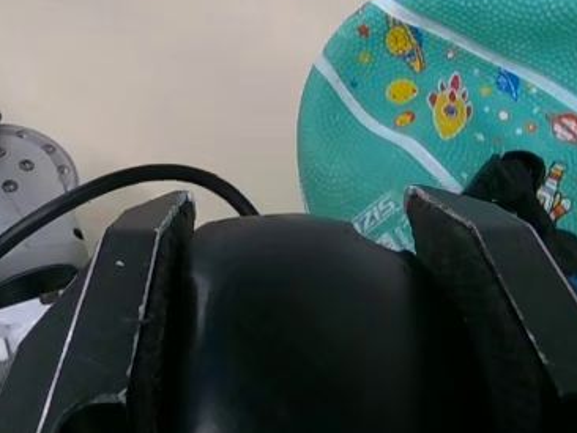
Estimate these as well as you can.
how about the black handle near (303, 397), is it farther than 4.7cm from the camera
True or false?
True
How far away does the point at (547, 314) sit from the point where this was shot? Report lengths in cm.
The point at (547, 314) sits about 6.5cm away.
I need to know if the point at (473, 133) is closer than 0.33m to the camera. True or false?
True
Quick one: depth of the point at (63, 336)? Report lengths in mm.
Looks like 63mm.
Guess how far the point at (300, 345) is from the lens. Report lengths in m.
Somewhere near 0.070m.
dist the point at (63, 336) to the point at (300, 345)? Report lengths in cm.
Somewhere around 2.6cm.
